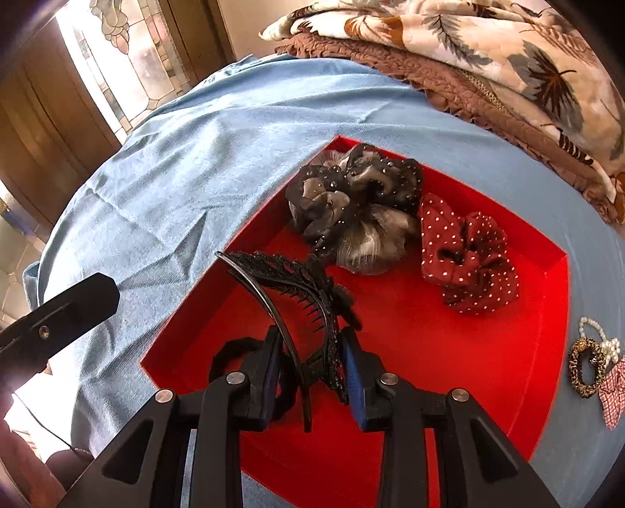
(1) The red dotted scrunchie @ 468,257 is how far from the camera, in cm? A rough figure will do.
Solution: 12 centimeters
(2) From this vantage point, how far off is the point at 411,281, in cm? A rough figure will do.
Solution: 15 centimeters
(3) Tell me the distance between the red tray @ 468,371 and the red dotted scrunchie @ 468,257. Answer in cm. A rough figure will do.
Solution: 7 centimeters
(4) ok so the point at 104,237 and the red tray @ 468,371, which one is further away from the camera in this shot
Solution: The point at 104,237
(5) What is the Euclidean distance between the point at 159,360 and the cloth @ 195,176, in cm? A rough figure will do.
Solution: 20 centimeters
(6) Which is at a greater distance from the camera, the grey scrunchie @ 351,206 or the cloth @ 195,176?
Solution: The cloth
(7) Give an estimate of the distance between the grey scrunchie @ 351,206 and the point at 368,418. Answer in cm. A rough figure will do.
Solution: 12 centimeters
